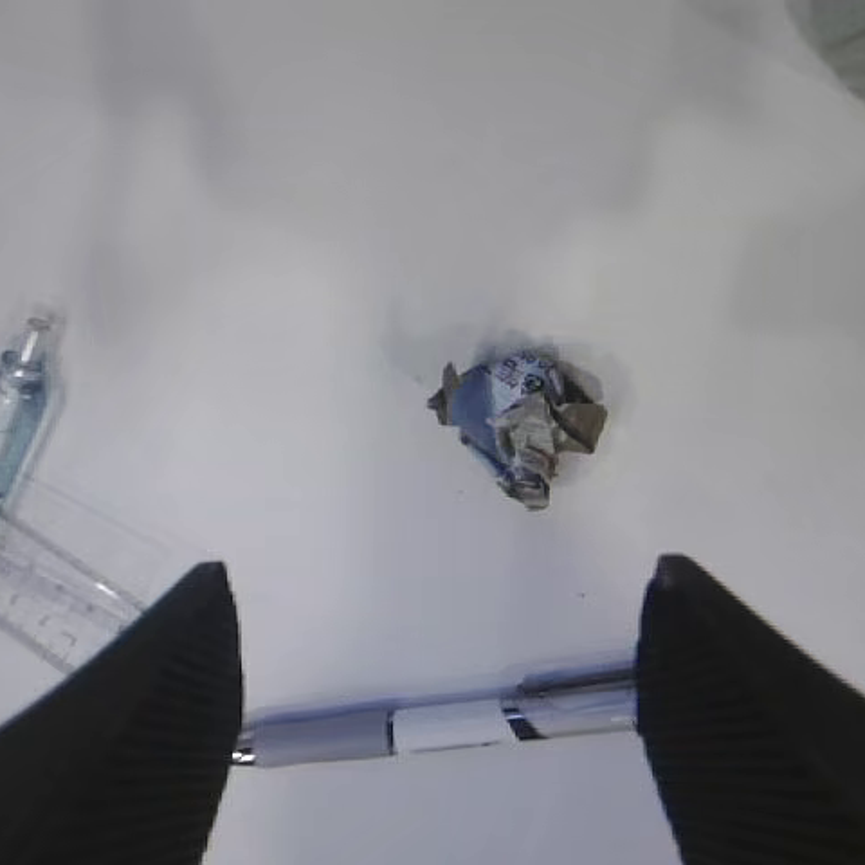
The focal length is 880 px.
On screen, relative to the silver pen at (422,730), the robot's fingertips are higher.
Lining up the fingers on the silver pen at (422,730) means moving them 0.1 inches to the left and 4.2 inches down.
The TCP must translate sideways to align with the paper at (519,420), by 0.9 inches to the right.
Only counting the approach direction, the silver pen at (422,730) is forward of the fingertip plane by 3.2 inches.
